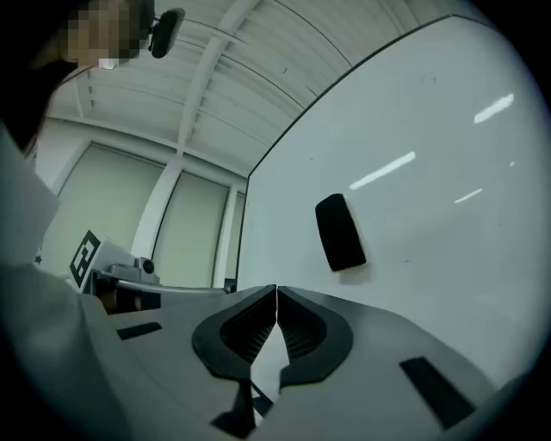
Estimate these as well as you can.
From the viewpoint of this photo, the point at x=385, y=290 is 12.3 cm away.
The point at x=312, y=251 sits 23.8 cm from the camera.
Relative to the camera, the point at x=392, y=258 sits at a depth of 12.8 cm.
